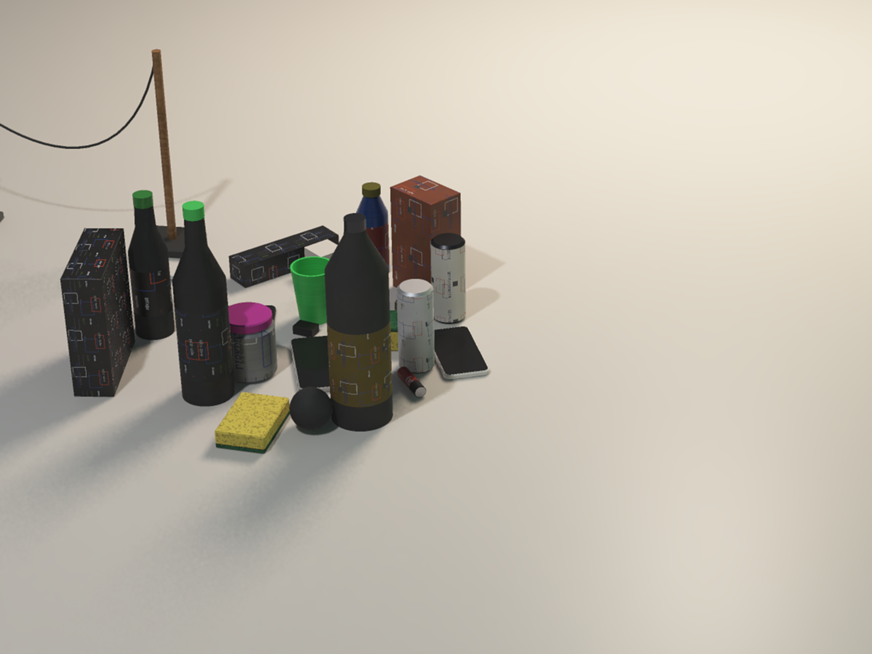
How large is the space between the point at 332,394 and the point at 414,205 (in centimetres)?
40.8

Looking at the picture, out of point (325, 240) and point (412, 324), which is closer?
point (412, 324)

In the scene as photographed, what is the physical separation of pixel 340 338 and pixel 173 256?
25.13 inches

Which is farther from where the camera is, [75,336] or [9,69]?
[9,69]

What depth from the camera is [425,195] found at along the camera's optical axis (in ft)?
9.98

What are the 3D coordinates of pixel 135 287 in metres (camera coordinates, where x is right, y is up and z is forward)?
(-0.453, 0.060, 2.977)

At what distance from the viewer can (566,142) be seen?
365.3 centimetres

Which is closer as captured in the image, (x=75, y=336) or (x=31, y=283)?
(x=75, y=336)

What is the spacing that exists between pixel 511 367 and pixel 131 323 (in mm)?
576

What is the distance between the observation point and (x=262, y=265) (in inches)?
124.44

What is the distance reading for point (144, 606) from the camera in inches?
95.32

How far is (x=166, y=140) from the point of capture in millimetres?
3198

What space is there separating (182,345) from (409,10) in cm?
168.2

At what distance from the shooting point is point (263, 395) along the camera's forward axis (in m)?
2.81

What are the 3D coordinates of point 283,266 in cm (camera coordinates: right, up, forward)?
(-24.7, 9.8, 318.7)

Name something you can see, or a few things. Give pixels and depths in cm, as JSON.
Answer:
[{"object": "jar", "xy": [252, 342], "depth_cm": 285.5}, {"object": "phone", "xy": [458, 354], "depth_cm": 294.3}]

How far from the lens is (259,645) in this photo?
7.709 ft

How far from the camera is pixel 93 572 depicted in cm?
248.5
